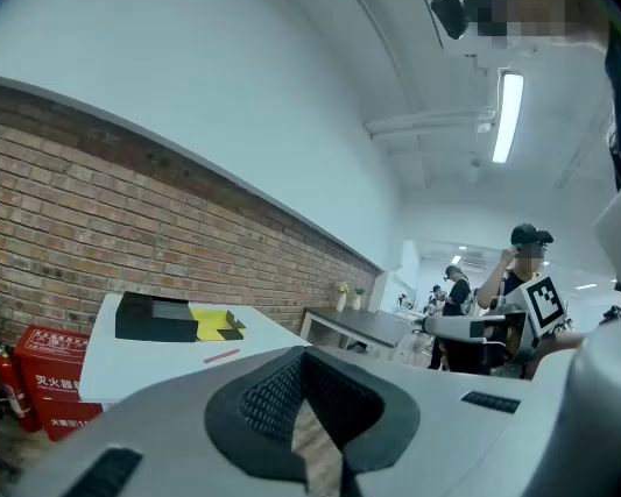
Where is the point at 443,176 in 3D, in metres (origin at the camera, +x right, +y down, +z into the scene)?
(2.324, -1.298, 2.616)

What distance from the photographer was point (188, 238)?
0.737 m

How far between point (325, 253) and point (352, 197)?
1.940ft

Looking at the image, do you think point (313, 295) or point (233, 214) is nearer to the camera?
point (233, 214)

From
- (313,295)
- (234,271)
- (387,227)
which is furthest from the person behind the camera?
(387,227)

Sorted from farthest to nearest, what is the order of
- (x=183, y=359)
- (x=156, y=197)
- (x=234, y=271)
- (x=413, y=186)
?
(x=413, y=186) > (x=234, y=271) > (x=156, y=197) > (x=183, y=359)

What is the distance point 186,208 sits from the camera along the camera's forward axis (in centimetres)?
71.9

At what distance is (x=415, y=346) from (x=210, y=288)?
4.505 m

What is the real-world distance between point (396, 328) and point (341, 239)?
100.5cm

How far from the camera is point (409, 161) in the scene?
93.70 inches

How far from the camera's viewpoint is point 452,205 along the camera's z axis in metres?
2.496

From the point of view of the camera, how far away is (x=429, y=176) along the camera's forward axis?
2771 millimetres

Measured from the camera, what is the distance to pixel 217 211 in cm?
84.0

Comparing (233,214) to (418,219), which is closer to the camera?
(233,214)

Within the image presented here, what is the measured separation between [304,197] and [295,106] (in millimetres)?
596

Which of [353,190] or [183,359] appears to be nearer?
[183,359]

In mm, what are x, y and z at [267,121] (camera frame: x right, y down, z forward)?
(-224, -694, 837)

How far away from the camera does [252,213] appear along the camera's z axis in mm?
1006

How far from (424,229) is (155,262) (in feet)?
10.982

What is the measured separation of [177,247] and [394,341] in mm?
1428

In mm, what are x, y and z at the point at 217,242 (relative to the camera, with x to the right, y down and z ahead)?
(-491, -36, 859)

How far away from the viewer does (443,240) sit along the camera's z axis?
246.1cm

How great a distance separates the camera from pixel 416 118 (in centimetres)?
135.2
